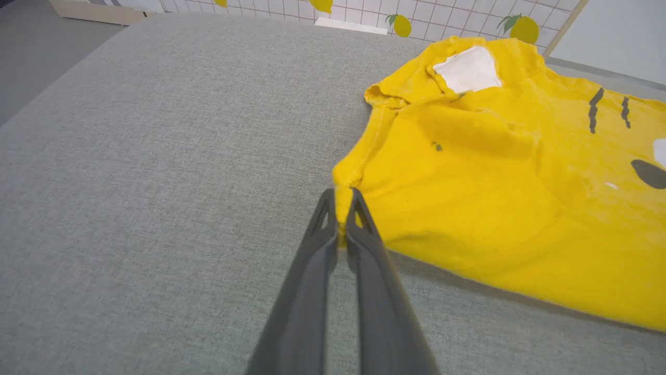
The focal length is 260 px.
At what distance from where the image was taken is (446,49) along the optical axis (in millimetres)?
264

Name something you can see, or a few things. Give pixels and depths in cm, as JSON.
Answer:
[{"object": "yellow cloth", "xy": [468, 172], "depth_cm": 15.5}]

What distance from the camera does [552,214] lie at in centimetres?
14.8

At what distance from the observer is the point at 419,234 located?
12.9cm

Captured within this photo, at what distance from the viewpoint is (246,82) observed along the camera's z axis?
0.234 meters

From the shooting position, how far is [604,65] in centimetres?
80.9

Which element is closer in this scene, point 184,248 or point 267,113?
point 184,248

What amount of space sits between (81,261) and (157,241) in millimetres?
43

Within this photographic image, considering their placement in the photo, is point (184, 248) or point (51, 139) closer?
point (184, 248)

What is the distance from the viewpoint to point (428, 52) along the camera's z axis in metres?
0.263

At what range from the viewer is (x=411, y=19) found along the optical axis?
2.306 ft

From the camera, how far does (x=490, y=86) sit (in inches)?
9.30

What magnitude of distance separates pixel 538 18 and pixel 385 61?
0.665 metres

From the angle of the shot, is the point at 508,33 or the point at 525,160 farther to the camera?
the point at 508,33

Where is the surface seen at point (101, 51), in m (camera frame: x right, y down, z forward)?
(-0.263, -0.144, 0.276)

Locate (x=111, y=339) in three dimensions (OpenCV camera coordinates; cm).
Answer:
(-11.2, 8.2, 12.1)

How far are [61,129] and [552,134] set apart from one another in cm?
40.6

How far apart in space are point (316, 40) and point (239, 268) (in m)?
0.257
